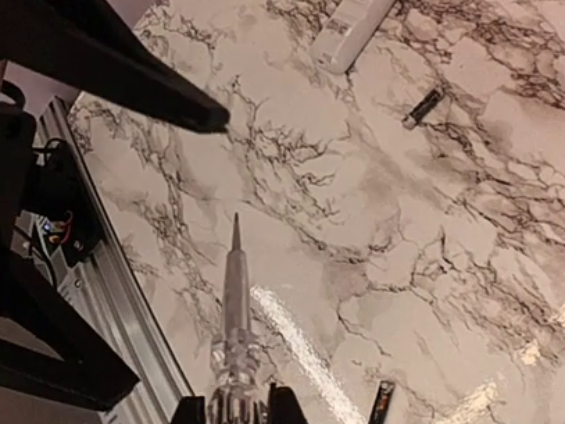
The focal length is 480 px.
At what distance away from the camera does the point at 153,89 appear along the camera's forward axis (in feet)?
0.29

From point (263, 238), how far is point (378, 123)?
13.9 centimetres

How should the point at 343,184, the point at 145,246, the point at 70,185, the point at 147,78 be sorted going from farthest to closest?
the point at 70,185, the point at 145,246, the point at 343,184, the point at 147,78

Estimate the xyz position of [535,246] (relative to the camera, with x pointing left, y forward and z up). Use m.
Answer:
(-0.172, 0.296, -0.026)

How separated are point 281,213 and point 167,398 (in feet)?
0.67

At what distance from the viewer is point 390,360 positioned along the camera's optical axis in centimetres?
33.0

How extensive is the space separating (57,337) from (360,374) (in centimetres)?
26.0

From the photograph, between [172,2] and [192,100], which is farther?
[172,2]

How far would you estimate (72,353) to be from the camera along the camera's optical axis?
0.12 metres

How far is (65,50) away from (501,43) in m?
0.35

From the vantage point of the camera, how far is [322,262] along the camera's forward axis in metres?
0.38

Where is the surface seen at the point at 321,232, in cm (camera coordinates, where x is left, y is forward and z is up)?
(-3.1, 38.8, -1.7)

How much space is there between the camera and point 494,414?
0.28m

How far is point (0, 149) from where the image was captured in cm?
13.0

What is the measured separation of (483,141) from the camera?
13.12 inches

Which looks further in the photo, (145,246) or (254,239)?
(145,246)

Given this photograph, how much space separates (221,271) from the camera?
0.43 m

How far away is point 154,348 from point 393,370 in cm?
23.8

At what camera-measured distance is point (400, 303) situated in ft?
1.11

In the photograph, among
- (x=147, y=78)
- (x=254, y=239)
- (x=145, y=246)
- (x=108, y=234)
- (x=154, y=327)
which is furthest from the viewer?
(x=108, y=234)

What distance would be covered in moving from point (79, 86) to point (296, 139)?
0.35 metres

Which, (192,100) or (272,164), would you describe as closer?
(192,100)

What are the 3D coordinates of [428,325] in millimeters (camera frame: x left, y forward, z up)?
(-103, 323, -80)
